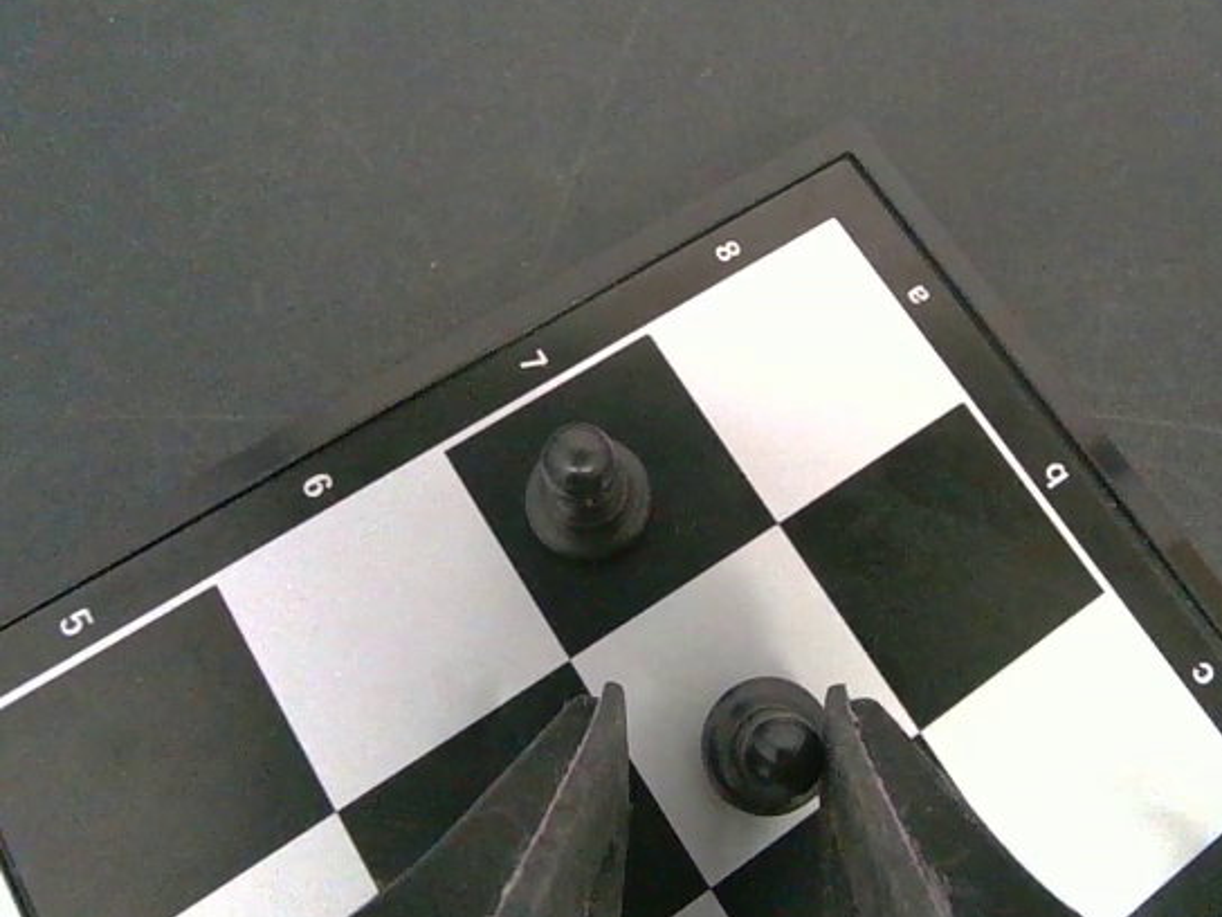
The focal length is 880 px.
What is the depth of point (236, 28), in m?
0.15
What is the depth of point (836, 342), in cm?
12.3
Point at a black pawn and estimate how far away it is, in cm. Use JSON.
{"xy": [764, 747], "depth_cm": 8.8}
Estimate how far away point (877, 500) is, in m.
0.12
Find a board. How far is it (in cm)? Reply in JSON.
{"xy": [832, 347], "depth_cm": 12.3}
